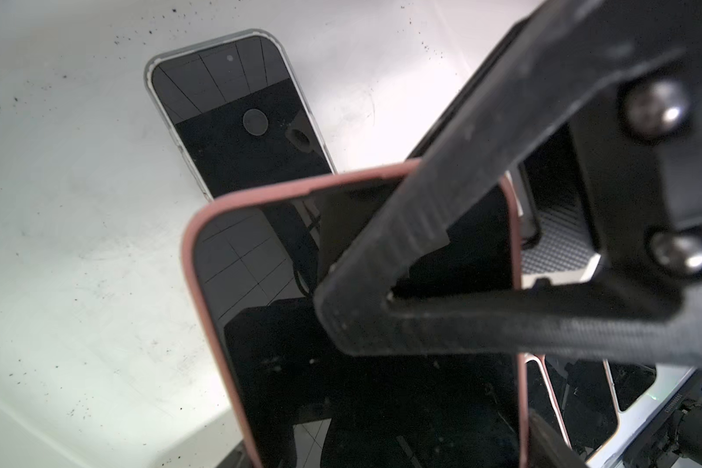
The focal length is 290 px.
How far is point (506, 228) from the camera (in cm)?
6.6
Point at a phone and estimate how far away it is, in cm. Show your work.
Pixel: (223, 87)
Edge pixels: (178, 143), (300, 90)
Apparent size = sqrt((300 - 178)^2 + (143 - 90)^2) = 133 px
Real size ≈ 7.6 cm
Distance from the camera = focal length * real size / apparent size = 290 * 7.6 / 133 = 16.6 cm
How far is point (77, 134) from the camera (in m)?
0.153
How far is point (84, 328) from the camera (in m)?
0.163
